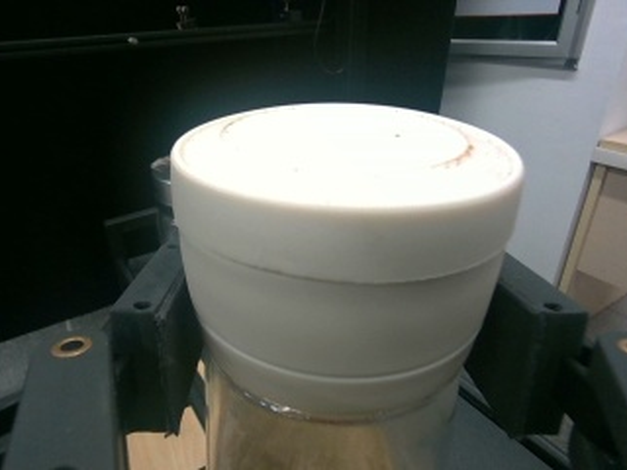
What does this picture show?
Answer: It shows a close view of a transparent container with a thick white lid, positioned between two dark gripper fingers.
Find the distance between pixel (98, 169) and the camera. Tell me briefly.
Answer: Seen from the camera, pixel (98, 169) lies at a depth of 1037 millimeters.
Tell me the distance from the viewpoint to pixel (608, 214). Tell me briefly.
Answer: Pixel (608, 214) lies at roughly 1216 millimeters from the camera.
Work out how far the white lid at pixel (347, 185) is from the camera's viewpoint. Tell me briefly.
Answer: The z-distance from the camera to the white lid at pixel (347, 185) is 59 millimeters.
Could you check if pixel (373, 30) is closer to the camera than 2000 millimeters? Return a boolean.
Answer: true
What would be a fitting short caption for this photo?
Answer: White-lidded container between gripper jaws
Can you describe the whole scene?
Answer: A clear container with a round white lid stands between the dark jaws of a gripper, and the top of the lid has some brownish marks. Behind it is a large black surface, with a pale wall to the right. A light wood-coloured surface is partly visible at the right edge.
